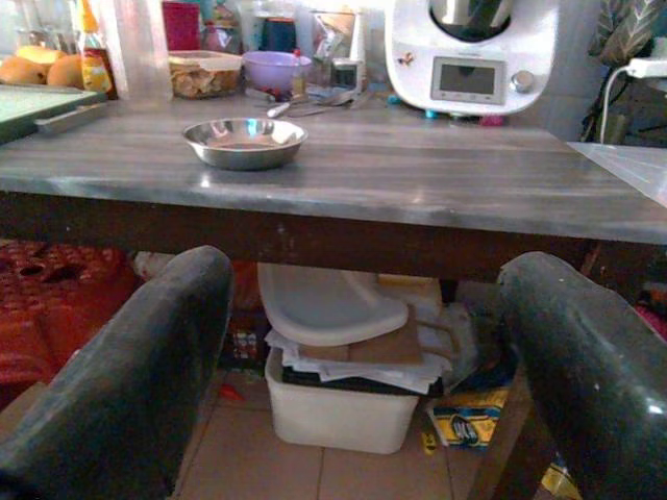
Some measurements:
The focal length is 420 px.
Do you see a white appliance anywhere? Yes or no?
yes
